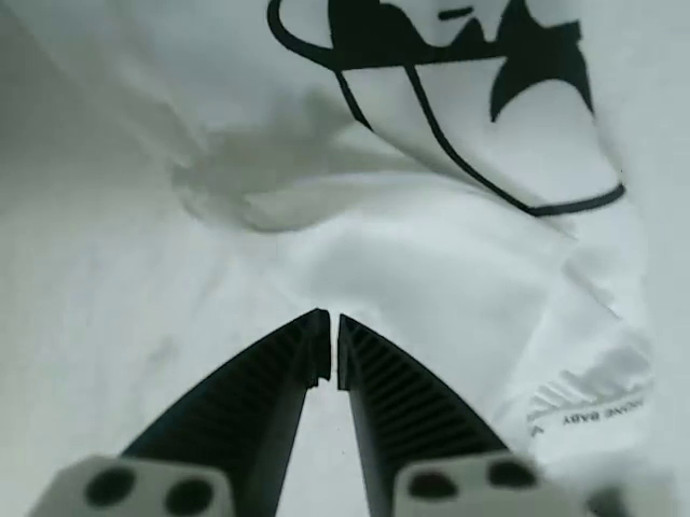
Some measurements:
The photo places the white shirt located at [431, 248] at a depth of 167 mm.
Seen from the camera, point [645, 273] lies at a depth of 180 mm.
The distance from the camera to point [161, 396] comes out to 189 mm.
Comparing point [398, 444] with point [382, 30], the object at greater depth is point [382, 30].
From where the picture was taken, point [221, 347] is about 182 mm away.
